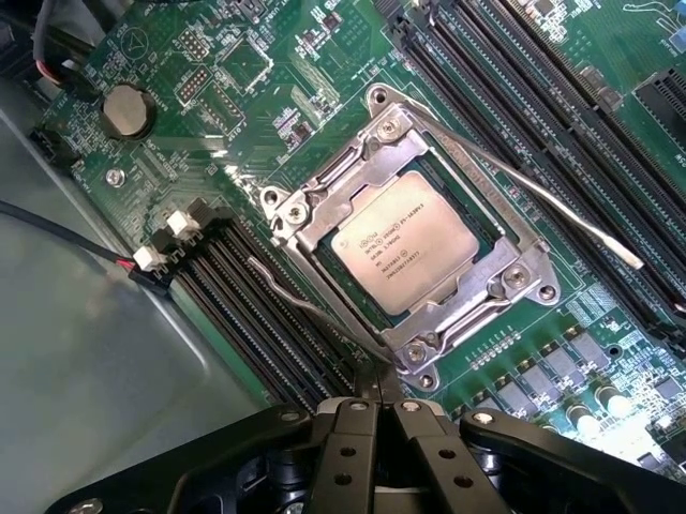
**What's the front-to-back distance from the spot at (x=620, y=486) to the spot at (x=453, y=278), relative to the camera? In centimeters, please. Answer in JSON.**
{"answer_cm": 8.2}

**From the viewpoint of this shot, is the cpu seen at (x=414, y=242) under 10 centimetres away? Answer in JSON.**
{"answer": false}

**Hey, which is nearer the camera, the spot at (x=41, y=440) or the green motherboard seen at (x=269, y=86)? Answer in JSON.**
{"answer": "spot at (x=41, y=440)"}

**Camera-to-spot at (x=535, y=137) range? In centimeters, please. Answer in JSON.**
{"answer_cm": 14.4}

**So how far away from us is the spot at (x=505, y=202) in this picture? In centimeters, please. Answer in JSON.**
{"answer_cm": 15.0}

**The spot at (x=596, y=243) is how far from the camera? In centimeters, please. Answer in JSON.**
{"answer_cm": 14.6}

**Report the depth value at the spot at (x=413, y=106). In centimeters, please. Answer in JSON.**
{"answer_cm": 14.5}

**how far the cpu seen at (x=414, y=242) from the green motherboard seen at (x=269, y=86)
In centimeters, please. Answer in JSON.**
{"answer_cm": 8.2}

